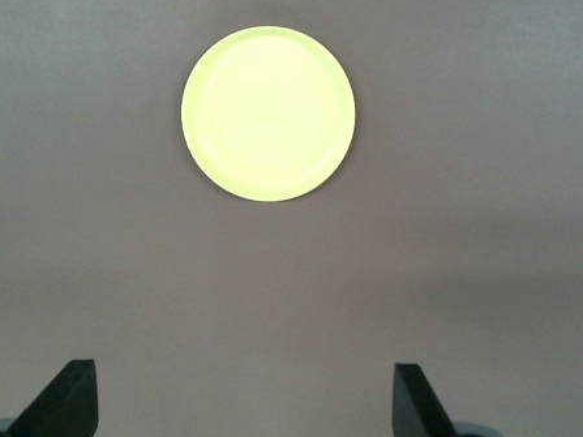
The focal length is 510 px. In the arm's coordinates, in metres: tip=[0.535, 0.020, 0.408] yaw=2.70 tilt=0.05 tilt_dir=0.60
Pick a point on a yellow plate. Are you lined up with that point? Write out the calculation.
Yellow plate: at (268, 99)
Spot straight below the gripper: (279, 189)
Offset right in the image: about -0.012 m
Offset up in the image: about 0.097 m
Image right, in the arm's axes = (cos(yaw), sin(yaw)) = (cos(2.70), sin(2.70)) = (-0.904, 0.427)
Image up, in the arm's axes = (-sin(yaw), cos(yaw)) = (-0.427, -0.904)
Move = offset right * image right + offset up * image up = -0.012 * (-0.904, 0.427) + 0.097 * (-0.427, -0.904) = (-0.031, -0.093) m
New position = tip + move = (0.535, 0.020) + (-0.031, -0.093) = (0.504, -0.073) m
Distance to move = sqrt((-0.031)^2 + (-0.093)^2) = 0.098 m
Lined up (within 0.02 m)? 0.098 >= 0.02, so no
